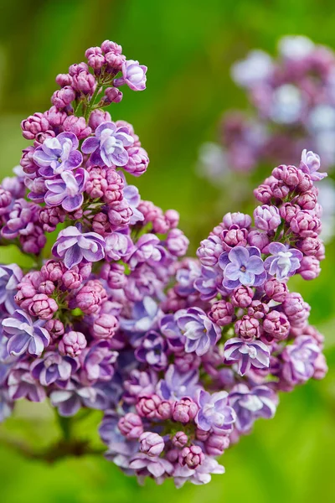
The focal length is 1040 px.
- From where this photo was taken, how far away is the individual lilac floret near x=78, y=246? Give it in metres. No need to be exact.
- 0.40 m.
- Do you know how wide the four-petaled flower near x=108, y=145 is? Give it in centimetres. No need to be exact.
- 2 cm.
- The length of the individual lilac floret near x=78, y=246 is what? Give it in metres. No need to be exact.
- 0.02 m.
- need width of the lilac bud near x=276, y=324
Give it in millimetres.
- 9 mm.
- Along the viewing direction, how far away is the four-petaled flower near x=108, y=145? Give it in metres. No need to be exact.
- 0.39 m.
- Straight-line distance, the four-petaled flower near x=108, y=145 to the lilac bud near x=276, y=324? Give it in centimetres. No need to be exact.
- 9 cm.
